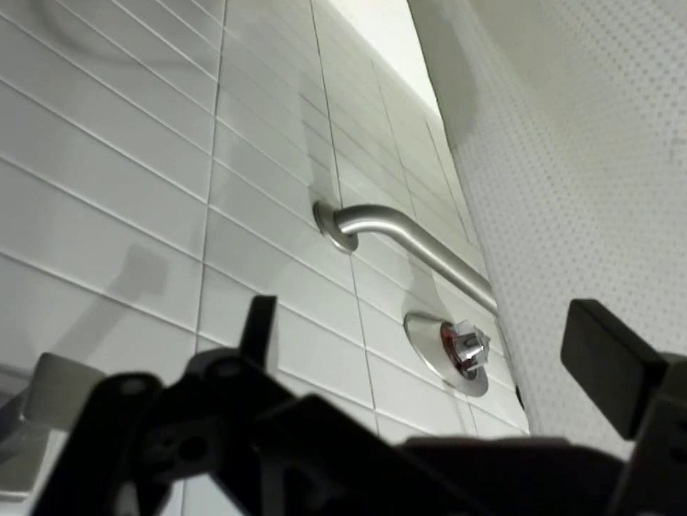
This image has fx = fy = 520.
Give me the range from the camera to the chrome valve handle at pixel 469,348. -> 73.3cm
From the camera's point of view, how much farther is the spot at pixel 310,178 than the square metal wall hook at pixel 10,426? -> 49.4cm
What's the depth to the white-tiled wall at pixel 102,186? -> 42.8cm
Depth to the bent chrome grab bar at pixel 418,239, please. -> 71.7cm
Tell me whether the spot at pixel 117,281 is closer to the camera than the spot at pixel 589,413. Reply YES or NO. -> NO
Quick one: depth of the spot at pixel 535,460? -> 9.1cm
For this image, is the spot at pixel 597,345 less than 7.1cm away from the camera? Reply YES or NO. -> NO
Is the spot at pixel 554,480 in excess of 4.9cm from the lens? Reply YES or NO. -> YES
